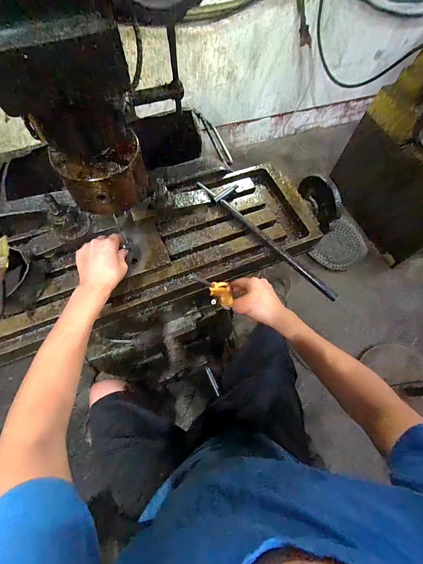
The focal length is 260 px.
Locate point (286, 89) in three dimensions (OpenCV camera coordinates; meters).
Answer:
(0.476, -1.221, 1.683)

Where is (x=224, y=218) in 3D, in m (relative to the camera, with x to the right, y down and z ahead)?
(0.029, -0.140, 0.582)

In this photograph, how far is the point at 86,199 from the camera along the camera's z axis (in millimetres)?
388

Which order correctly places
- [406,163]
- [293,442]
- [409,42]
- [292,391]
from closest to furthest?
[293,442]
[292,391]
[406,163]
[409,42]

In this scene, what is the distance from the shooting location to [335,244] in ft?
5.316

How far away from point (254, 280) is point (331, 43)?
193.2 centimetres

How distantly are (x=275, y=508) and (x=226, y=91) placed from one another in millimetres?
1901

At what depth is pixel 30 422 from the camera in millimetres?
277

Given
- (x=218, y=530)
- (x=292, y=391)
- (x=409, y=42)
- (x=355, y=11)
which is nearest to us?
(x=218, y=530)

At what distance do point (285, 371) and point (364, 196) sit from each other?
4.915ft

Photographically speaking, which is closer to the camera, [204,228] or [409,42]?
[204,228]

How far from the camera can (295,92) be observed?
1.708 meters

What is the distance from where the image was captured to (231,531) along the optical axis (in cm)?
24.6

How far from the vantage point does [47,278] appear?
51.6 centimetres

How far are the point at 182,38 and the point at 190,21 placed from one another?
7.4cm

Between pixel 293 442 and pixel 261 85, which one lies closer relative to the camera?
pixel 293 442

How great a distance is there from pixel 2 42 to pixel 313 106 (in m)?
2.175

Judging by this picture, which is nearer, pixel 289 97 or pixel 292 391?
pixel 292 391

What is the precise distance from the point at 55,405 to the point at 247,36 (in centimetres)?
179.1

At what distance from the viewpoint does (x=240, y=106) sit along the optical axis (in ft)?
5.626

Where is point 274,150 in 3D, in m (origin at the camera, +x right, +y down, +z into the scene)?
(0.493, -1.035, 2.084)

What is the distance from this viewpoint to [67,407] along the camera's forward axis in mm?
315

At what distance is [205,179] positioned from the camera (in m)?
0.625
